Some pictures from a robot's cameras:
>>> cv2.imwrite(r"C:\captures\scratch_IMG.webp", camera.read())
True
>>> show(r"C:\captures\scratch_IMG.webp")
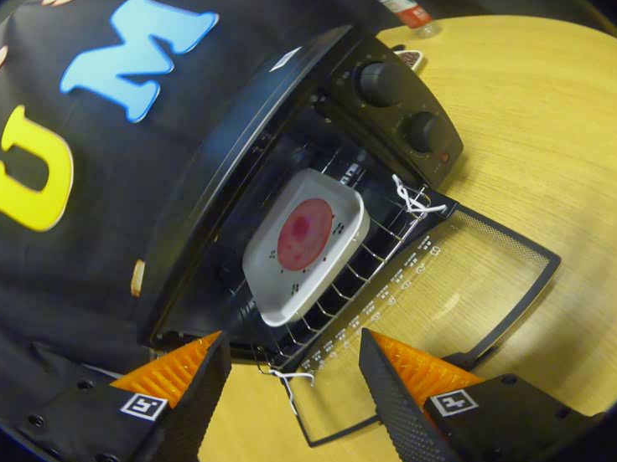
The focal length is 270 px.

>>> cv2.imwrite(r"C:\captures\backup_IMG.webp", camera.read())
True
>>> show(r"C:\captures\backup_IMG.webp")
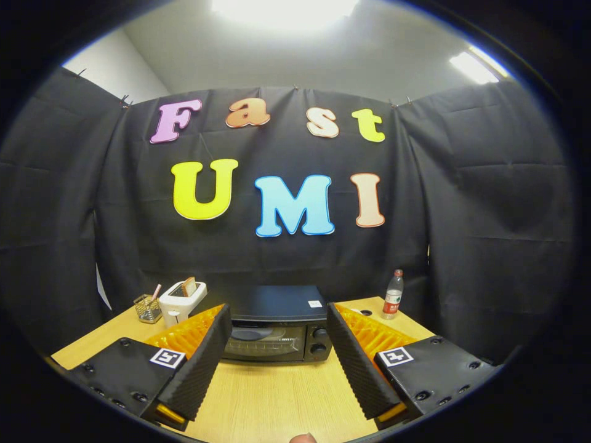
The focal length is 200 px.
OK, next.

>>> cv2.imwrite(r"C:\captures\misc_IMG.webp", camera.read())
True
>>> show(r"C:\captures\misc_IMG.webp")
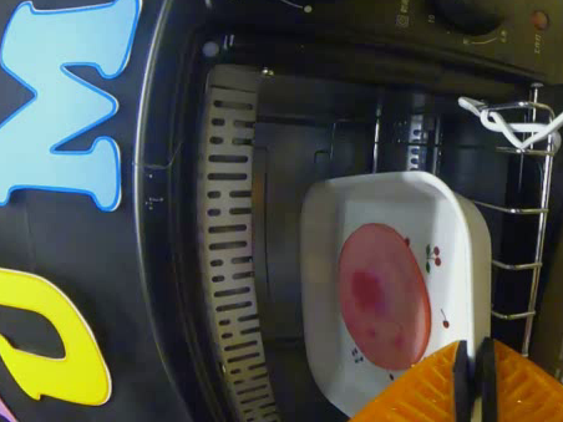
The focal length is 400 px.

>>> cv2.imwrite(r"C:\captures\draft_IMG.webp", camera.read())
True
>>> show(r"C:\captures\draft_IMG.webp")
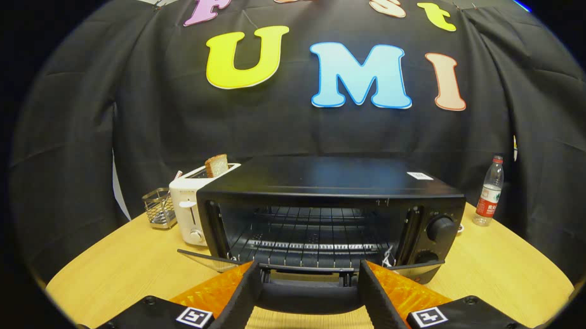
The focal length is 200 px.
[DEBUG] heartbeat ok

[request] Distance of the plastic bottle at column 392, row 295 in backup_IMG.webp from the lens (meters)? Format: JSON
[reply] {"answer_m": 0.587}
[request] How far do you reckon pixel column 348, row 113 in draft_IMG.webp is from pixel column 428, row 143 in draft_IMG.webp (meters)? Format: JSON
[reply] {"answer_m": 0.317}
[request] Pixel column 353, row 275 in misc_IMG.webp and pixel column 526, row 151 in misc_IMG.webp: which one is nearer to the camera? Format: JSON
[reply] {"answer": "pixel column 526, row 151 in misc_IMG.webp"}
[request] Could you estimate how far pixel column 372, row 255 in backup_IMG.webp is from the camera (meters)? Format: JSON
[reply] {"answer_m": 0.897}
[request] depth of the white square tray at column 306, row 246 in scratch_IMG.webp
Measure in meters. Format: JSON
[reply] {"answer_m": 0.232}
